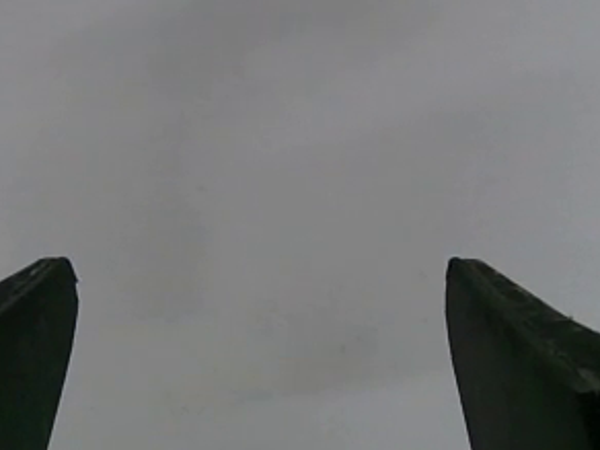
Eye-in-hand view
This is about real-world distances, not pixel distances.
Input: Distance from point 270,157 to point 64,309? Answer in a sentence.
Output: Between point 64,309 and point 270,157, the distance is 108 mm.
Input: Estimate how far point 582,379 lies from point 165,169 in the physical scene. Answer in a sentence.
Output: The estimated distance from point 582,379 to point 165,169 is 186 mm.
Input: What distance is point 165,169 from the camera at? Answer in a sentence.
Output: The depth of point 165,169 is 255 mm.
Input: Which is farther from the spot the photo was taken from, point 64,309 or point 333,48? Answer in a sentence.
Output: Looking at point 64,309 and point 333,48, the one further back is point 333,48.
